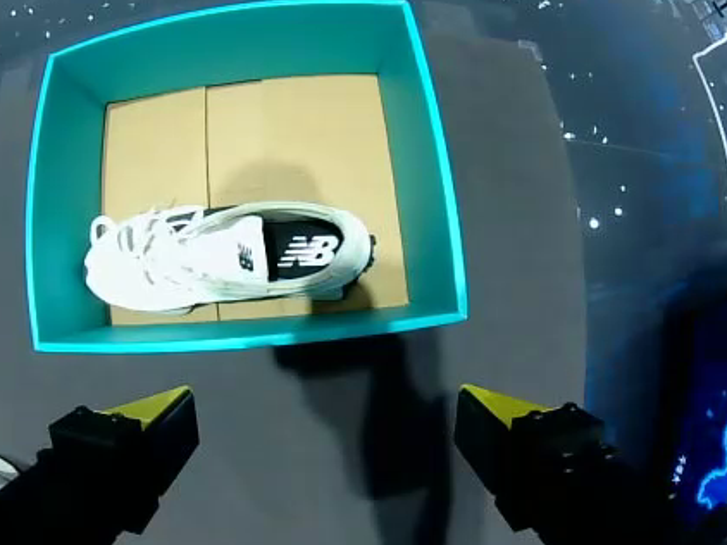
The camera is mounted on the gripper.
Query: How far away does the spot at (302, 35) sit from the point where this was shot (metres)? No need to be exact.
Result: 0.31 metres.
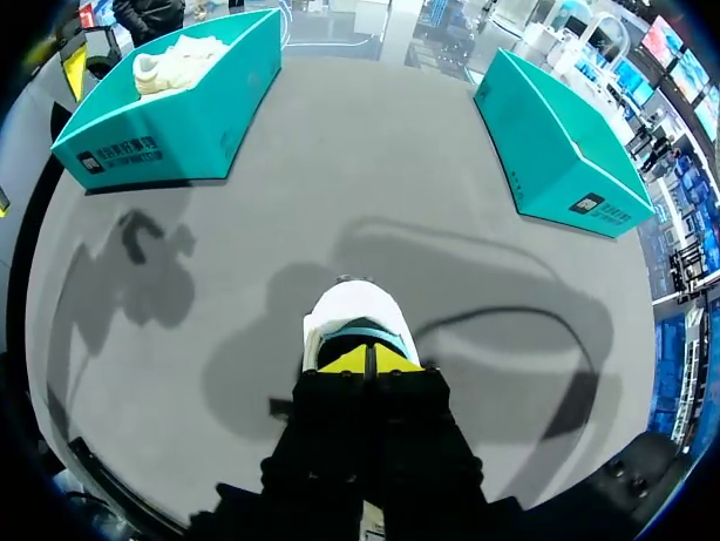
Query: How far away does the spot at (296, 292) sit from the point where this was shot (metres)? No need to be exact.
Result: 0.24 metres.
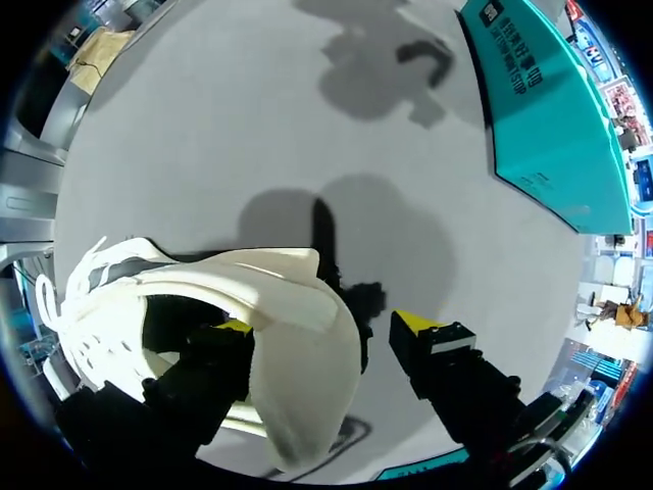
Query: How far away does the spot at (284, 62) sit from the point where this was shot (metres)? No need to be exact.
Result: 0.15 metres.
